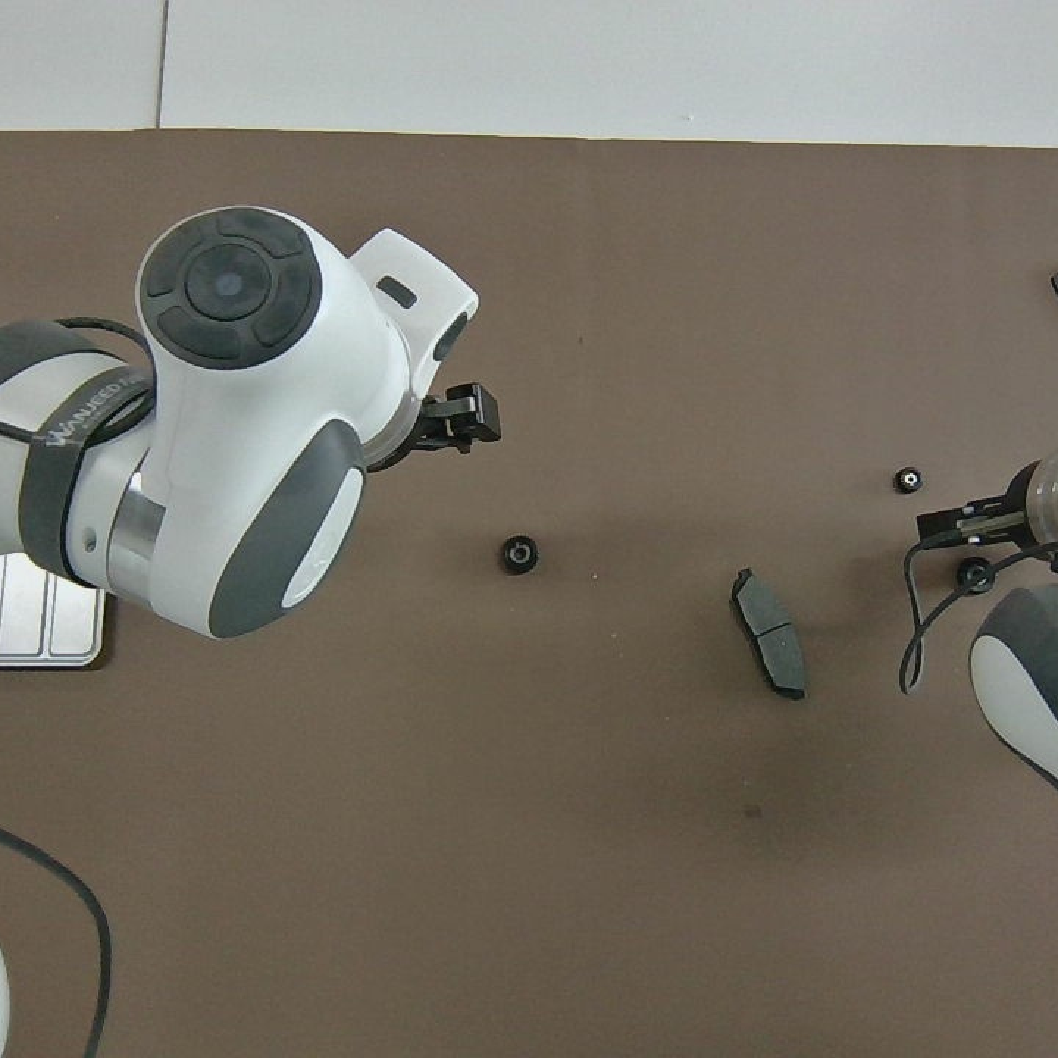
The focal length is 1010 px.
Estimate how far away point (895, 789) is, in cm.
85.6
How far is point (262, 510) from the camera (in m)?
0.420
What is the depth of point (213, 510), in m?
0.409
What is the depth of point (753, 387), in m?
0.896
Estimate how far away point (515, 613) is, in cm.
86.9
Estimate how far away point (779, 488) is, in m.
0.887
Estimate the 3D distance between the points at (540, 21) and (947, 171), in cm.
40.6
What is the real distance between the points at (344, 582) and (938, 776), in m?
0.533
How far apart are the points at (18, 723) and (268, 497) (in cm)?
57.4
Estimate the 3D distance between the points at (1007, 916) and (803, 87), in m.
0.758
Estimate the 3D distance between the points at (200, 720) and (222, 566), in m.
0.493
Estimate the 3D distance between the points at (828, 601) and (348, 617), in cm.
41.5
